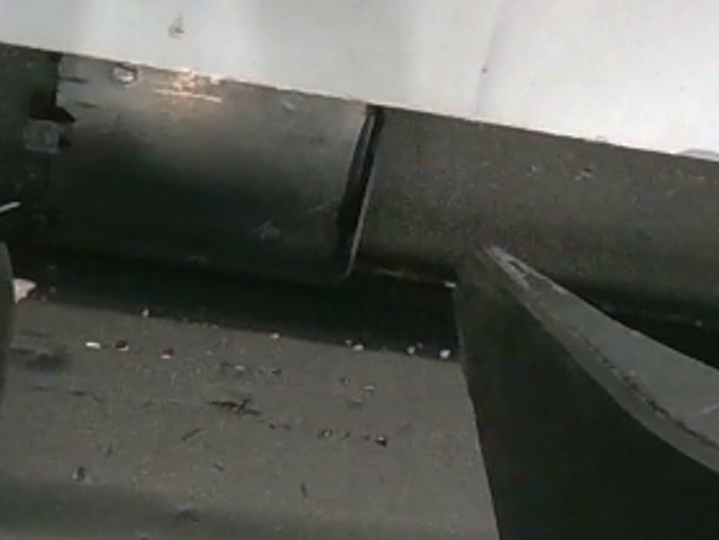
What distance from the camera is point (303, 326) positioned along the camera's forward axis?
6.83 inches

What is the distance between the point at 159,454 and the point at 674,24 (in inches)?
4.46

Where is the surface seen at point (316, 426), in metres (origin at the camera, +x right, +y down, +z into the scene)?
(-0.008, 0.027, 0.182)

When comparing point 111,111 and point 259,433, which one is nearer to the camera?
point 111,111

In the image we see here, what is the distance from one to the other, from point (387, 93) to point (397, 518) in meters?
0.08

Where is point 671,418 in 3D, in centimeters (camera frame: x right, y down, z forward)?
(2.6, 1.2, 9.0)

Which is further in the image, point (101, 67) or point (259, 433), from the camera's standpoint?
point (259, 433)

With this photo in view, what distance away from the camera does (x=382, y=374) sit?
0.585ft

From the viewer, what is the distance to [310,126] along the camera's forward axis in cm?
16.2

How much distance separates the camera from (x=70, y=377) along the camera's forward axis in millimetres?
173

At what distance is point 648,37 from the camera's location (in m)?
0.15

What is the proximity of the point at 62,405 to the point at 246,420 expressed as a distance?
0.03m

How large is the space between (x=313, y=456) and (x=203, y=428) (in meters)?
0.02

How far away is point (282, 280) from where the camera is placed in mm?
175

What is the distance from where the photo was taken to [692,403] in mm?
94

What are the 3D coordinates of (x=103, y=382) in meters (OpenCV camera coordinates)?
(-0.045, 0.020, 0.175)

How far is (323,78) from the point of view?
15.4 cm

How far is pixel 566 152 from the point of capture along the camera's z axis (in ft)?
0.55

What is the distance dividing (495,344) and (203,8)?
64 millimetres

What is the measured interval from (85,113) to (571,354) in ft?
0.29

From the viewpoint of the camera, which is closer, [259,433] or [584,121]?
[584,121]
